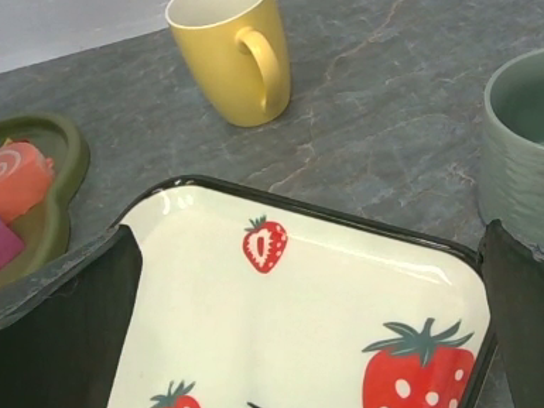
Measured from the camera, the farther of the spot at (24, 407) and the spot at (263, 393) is the spot at (263, 393).
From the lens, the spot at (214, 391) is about 34.0cm away.
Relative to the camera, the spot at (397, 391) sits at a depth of 30.9cm.
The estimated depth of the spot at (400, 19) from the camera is 54.2cm.
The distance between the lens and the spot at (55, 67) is 65.5cm.
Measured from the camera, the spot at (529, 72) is 33.2cm away.
